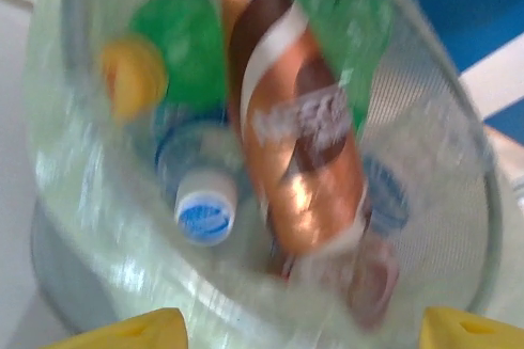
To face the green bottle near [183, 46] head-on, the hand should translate 54mm left and 41mm up.
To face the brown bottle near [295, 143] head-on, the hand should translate 2mm left and 4mm up.
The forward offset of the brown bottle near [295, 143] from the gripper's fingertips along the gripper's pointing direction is 102mm.
